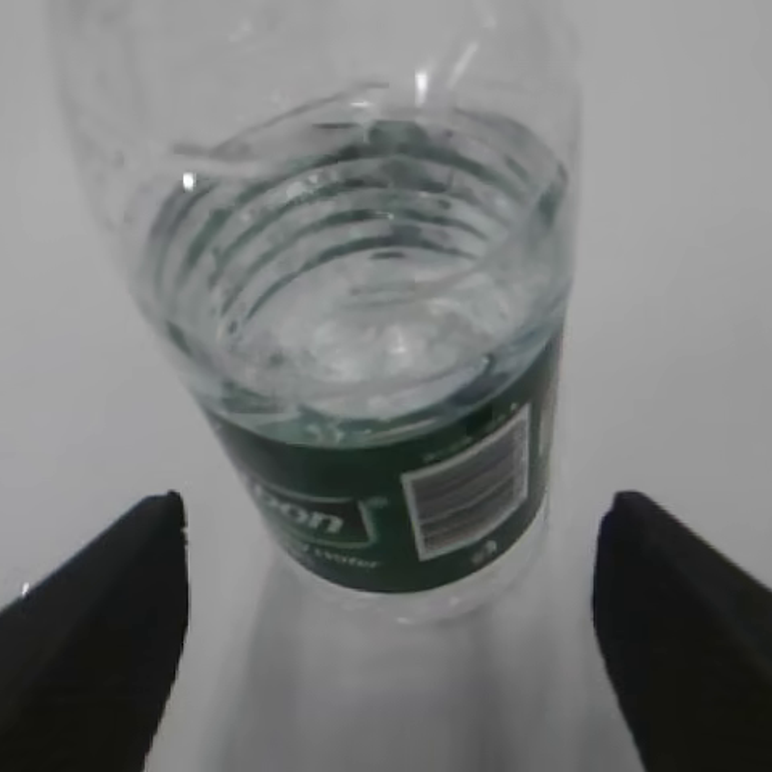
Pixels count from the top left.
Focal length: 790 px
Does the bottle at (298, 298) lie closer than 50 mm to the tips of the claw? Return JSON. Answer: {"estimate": false}
